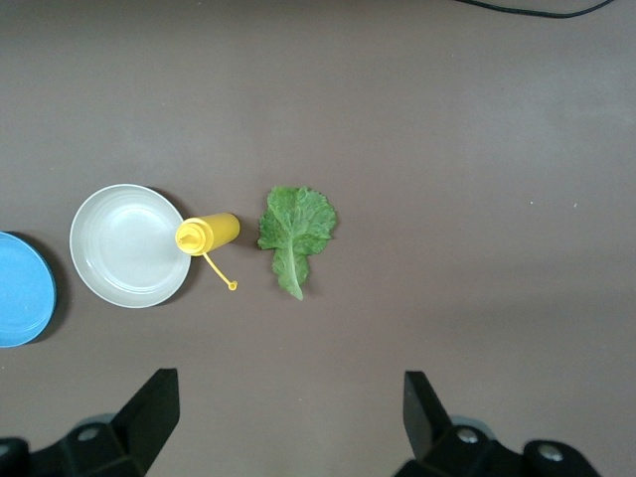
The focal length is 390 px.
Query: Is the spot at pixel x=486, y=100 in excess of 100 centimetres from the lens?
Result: No
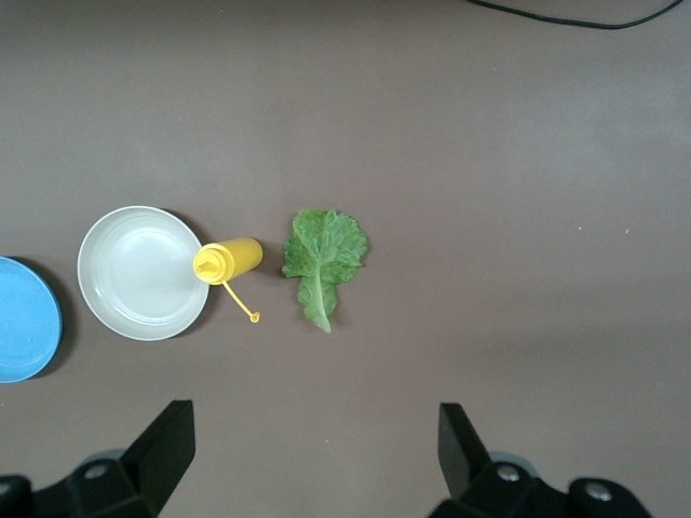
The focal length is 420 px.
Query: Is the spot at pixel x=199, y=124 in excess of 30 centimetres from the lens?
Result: Yes
